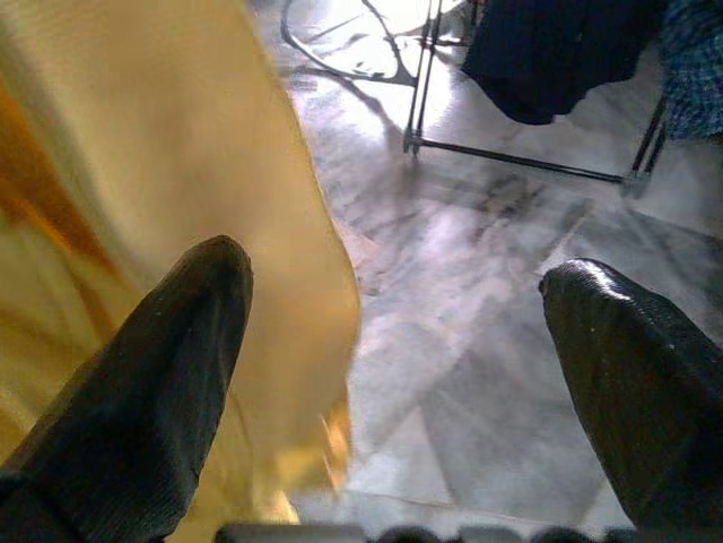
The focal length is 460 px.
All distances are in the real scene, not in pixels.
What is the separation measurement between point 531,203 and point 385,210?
0.356 m

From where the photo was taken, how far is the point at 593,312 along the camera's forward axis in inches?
3.19

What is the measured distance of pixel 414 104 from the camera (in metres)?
1.155

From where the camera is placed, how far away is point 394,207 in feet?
3.606

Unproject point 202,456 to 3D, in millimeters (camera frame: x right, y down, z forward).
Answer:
(-27, 32, 77)

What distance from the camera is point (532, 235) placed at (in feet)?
3.396

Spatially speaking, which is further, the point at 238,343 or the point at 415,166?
the point at 415,166

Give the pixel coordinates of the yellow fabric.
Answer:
(146, 181)

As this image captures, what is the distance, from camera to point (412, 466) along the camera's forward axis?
0.732m

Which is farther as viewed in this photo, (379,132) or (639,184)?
(379,132)

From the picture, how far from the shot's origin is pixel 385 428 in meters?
0.771

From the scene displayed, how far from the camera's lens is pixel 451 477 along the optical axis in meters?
0.721

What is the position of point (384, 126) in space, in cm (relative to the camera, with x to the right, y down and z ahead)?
(6.0, -41.2, 132.3)

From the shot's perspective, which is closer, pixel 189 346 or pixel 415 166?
pixel 189 346

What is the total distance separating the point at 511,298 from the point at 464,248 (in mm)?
155

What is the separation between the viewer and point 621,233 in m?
1.039

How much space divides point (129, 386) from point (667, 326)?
0.077 metres

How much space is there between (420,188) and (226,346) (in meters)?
1.093
